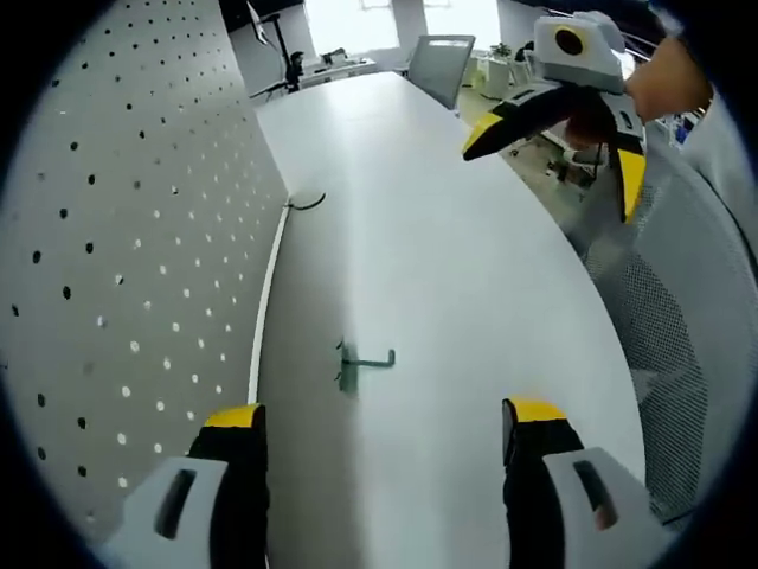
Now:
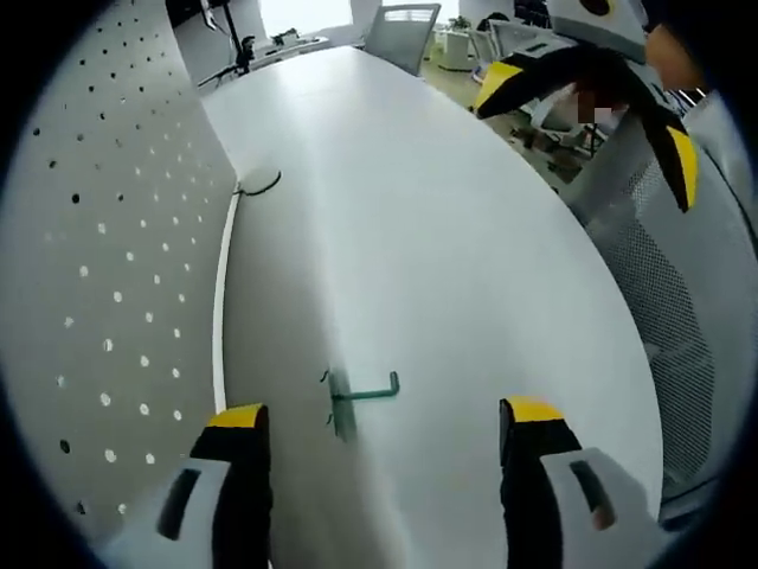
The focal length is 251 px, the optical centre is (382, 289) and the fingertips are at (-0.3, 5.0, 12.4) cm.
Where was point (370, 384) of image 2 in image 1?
[373, 356]
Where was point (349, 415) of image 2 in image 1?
[354, 376]
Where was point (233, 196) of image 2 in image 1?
[284, 208]
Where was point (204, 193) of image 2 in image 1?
[260, 204]
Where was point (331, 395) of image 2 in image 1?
[342, 359]
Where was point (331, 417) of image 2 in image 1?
[339, 375]
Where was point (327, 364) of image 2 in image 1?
[342, 335]
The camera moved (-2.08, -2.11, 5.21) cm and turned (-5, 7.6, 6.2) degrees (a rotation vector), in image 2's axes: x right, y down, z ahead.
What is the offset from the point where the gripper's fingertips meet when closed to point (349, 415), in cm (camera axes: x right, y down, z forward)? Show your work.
In image 1: (354, 376)
Lens distortion: too large to triangulate
Depth by eye: about 13.9 cm
Right of the camera: about -2.0 cm
Down from the camera: about 7.7 cm
From the fingertips = (right, down, depth) - fingertips = (-2.0, 7.7, 13.9) - (-0.3, 5.0, 12.4) = (-1.7, 2.7, 1.5) cm
Between the fingers? no
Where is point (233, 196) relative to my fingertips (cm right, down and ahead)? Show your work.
In image 1: (284, 208)
Lens distortion: too large to triangulate
Depth by eye: about 24.1 cm
Right of the camera: about -17.3 cm
Down from the camera: about -10.9 cm
From the fingertips = (right, down, depth) - fingertips = (-17.3, -10.9, 24.1) - (-0.3, 5.0, 12.4) = (-17.0, -15.9, 11.7) cm
Between the fingers? no
